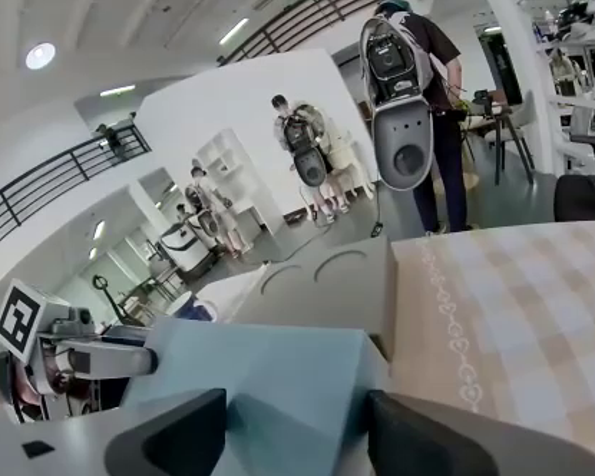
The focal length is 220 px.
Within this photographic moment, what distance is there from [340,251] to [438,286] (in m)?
0.150

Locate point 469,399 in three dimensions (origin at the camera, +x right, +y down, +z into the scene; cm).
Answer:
(14.6, 12.4, 11.9)

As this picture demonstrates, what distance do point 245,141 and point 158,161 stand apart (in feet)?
8.127

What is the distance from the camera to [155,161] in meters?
4.552

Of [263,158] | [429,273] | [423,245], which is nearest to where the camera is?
[429,273]

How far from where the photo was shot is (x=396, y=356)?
191 millimetres

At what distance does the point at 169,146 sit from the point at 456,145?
193.93 inches

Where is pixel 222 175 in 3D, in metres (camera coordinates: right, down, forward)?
(-1.352, -1.179, 3.945)

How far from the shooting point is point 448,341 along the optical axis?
17.6 cm

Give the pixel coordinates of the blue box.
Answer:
[265,419]

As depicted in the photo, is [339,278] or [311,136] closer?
[339,278]

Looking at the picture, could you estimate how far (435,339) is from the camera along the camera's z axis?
186mm

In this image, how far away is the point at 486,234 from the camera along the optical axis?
0.275 metres

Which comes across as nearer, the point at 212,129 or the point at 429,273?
the point at 429,273

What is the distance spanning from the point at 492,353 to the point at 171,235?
14.323 ft

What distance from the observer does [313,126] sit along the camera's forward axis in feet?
9.382

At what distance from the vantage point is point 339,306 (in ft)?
0.751

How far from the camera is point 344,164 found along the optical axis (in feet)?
9.460
